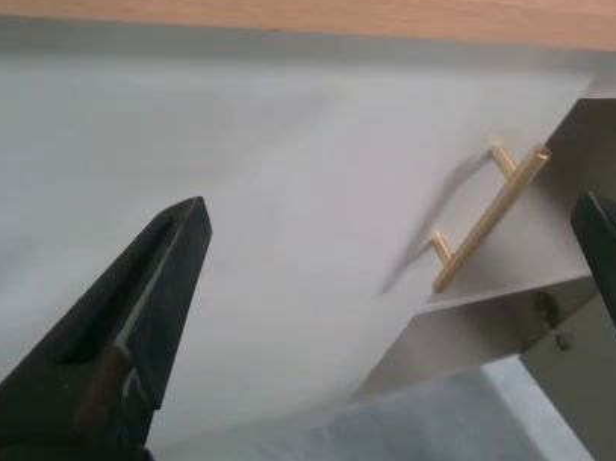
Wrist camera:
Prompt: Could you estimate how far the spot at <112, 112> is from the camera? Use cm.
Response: 20.8 centimeters

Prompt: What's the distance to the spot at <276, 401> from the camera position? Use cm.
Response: 61.2 centimeters

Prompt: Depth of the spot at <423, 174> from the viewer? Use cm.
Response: 31.5 centimeters

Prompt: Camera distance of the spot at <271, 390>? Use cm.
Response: 57.3 centimeters

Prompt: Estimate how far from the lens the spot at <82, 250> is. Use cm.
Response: 26.6 centimeters

